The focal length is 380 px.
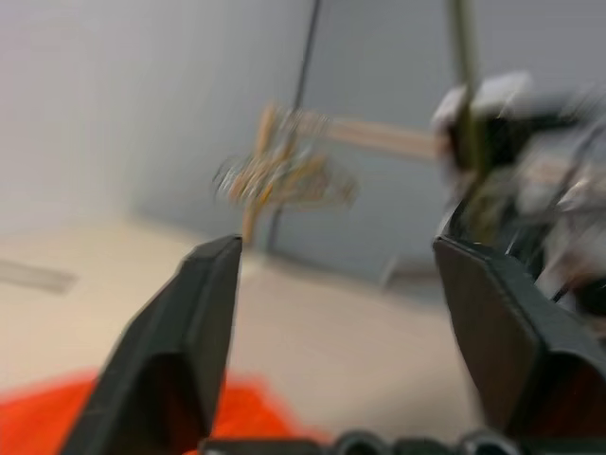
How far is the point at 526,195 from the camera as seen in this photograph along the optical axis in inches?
9.19

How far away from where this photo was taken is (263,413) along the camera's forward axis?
329mm

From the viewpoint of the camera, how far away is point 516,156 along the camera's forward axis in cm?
21.6

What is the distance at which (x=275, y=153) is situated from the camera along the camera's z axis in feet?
2.60

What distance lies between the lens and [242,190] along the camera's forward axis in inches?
27.53

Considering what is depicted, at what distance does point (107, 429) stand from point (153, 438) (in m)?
0.01

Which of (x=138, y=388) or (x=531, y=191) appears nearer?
(x=138, y=388)

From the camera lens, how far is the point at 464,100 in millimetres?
211

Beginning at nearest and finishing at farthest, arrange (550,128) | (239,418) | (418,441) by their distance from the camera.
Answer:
(418,441), (550,128), (239,418)

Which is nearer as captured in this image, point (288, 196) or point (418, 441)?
point (418, 441)

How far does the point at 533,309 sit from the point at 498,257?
0.63 inches

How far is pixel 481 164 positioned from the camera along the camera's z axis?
22.1 cm

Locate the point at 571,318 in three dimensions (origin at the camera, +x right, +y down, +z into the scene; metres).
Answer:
(0.048, 0.016, 0.065)

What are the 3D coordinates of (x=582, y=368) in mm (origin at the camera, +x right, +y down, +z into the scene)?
(46, 23, 60)

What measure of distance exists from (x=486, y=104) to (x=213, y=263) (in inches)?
7.63

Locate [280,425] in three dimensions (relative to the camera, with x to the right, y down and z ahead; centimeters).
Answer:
(-1.7, 17.2, 32.2)

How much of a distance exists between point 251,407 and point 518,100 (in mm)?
313

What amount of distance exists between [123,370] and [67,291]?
51.7 cm

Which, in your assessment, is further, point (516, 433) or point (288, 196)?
point (288, 196)

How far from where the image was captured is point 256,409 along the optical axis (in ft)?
1.09

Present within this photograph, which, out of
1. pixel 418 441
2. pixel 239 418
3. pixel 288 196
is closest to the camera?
pixel 418 441

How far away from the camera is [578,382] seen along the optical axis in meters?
0.06
